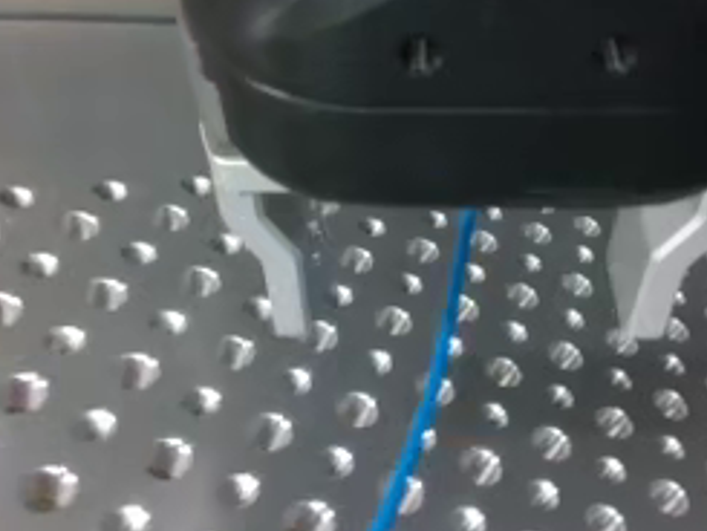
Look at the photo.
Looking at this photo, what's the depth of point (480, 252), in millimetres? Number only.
229
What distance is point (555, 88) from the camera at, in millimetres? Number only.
80
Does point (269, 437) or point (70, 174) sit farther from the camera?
point (70, 174)
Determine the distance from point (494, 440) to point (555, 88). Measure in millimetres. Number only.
120
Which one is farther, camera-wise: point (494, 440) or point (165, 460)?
point (494, 440)
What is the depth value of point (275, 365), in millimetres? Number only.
182
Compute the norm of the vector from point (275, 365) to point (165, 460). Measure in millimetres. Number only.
32
